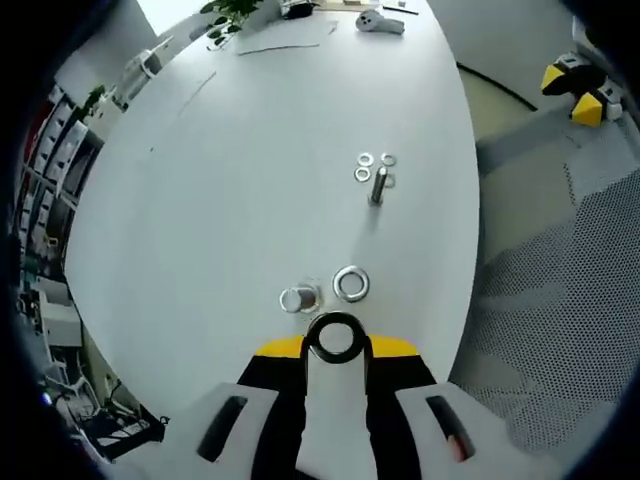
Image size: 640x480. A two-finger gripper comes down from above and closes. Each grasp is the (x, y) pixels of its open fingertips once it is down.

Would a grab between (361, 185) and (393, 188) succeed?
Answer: Yes

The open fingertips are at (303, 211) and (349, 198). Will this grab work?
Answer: No

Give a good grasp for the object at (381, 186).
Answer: [[364, 180], [391, 196]]

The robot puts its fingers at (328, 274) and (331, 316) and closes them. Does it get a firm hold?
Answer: No

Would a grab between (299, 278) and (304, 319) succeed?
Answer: Yes

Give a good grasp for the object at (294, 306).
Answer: [[280, 301], [322, 299]]

